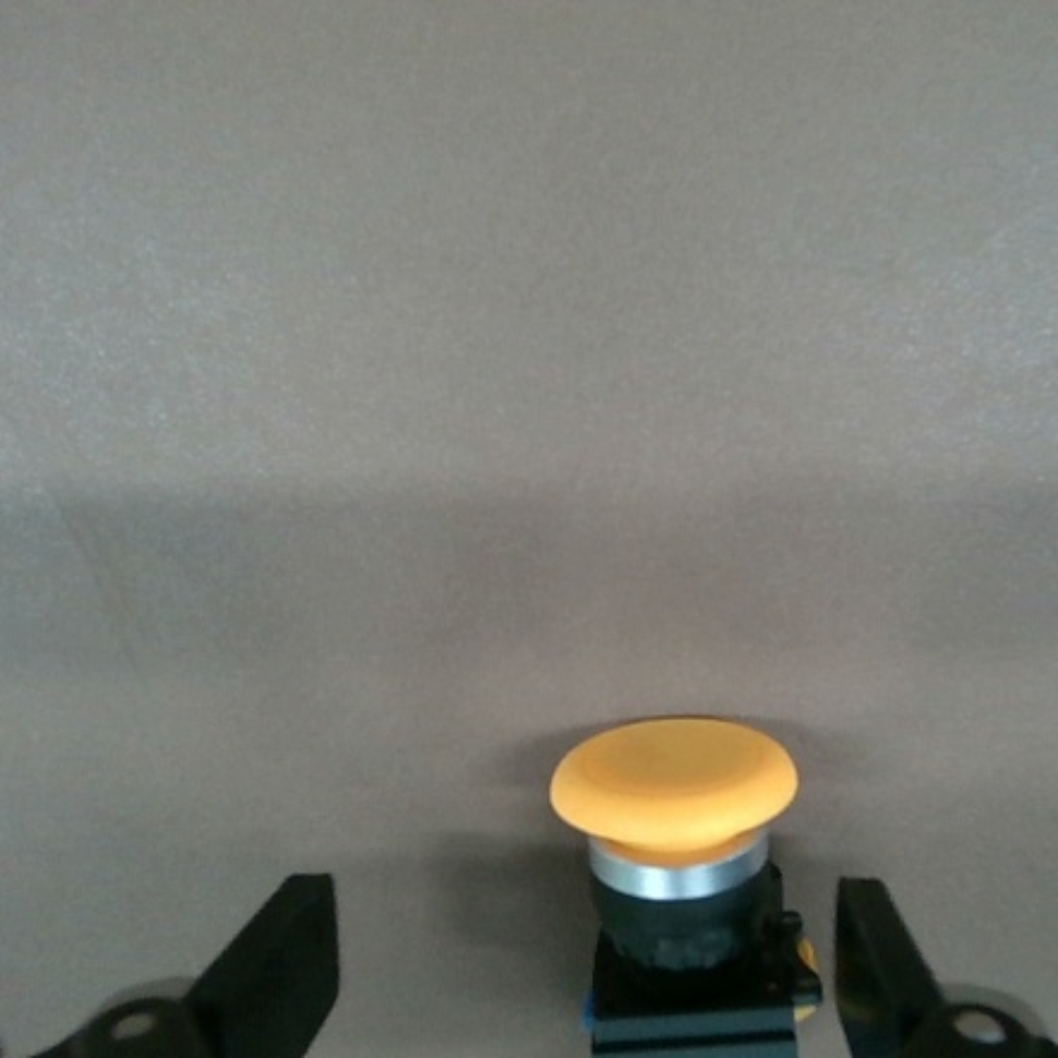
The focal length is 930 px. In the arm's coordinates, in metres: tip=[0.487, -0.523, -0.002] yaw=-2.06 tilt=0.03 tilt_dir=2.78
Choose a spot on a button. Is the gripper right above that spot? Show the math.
Button: pixel (680, 900)
Where the gripper would land: (584, 937)
Error right in the image ≈ 0.016 m
Error up in the image ≈ 0.017 m
Image right, in the arm's axes = (cos(yaw), sin(yaw)) = (cos(-2.06), sin(-2.06)) = (-0.470, -0.883)
Image up, in the arm's axes = (-sin(yaw), cos(yaw)) = (0.883, -0.470)
Move = error right * image right + error up * image up = 0.016 * (-0.470, -0.883) + 0.017 * (0.883, -0.470) = (0.007, -0.022) m
New position = tip + move = (0.487, -0.523) + (0.007, -0.022) = (0.494, -0.545) m
Length of the move = sqrt(0.007^2 + (-0.022)^2) = 0.023 m
Lined up (within 0.02 m)? 0.023 >= 0.02, so no
